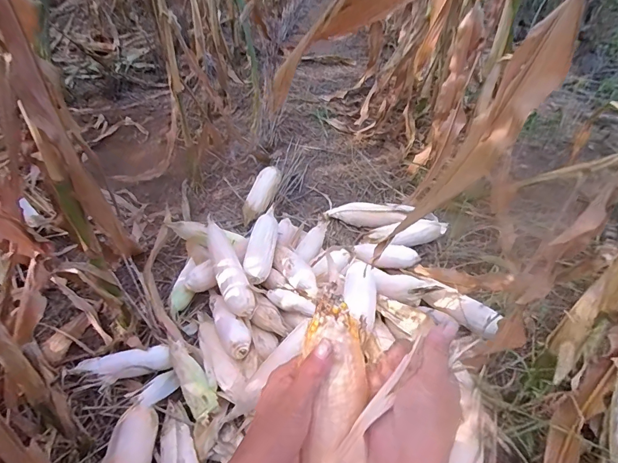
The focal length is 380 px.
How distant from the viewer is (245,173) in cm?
128.6

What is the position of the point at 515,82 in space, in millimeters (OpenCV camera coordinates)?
(278, -202, 538)

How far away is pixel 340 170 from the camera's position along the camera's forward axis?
4.356 ft

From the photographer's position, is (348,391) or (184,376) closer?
(348,391)

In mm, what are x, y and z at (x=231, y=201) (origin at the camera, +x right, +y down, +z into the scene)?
(-245, -94, 1187)

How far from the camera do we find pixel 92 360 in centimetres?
76.7

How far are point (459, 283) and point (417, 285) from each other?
0.086m

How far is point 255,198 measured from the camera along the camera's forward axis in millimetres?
1107

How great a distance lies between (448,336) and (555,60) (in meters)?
0.374

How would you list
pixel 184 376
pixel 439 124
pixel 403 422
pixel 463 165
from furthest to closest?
pixel 439 124, pixel 184 376, pixel 463 165, pixel 403 422

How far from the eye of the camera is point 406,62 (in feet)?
4.058

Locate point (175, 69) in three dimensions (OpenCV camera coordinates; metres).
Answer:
(-0.371, -0.449, 1.032)

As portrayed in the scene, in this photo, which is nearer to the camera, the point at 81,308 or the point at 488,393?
the point at 488,393

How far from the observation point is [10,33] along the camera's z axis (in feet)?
1.479

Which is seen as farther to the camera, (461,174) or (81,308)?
(81,308)

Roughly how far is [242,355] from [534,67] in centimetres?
65.8

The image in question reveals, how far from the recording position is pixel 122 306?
796 mm

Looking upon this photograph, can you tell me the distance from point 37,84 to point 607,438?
937mm

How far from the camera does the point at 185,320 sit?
2.848ft

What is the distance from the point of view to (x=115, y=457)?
0.625 m

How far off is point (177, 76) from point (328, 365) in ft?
3.219

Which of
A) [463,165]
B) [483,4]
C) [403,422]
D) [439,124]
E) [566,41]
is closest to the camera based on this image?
[403,422]

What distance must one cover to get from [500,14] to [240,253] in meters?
0.785
